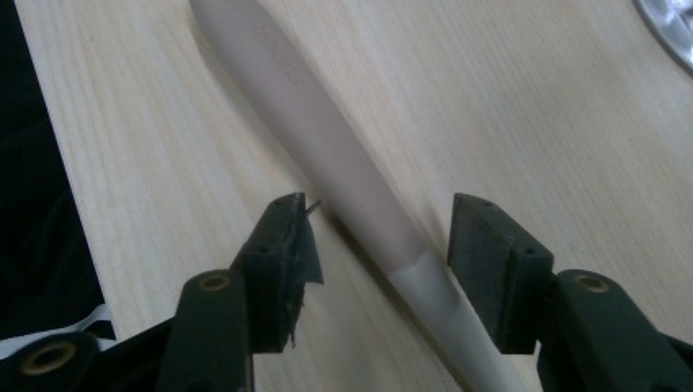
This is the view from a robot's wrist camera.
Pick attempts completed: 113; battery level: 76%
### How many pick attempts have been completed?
113 pick attempts

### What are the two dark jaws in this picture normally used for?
Gripping and picking up objects

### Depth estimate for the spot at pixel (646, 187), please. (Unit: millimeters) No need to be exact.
Depth: 120 mm.

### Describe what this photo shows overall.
A smooth, pale pinkish-grey utensil-like object lies diagonally on a light wood-grain table. Two dark gripper fingers reach in from the bottom, one on each side of it, and the left one has a torn pad. Part of a shiny metallic item shows at the top right, and there is a dark area along the left edge.

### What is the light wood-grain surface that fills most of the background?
A table top

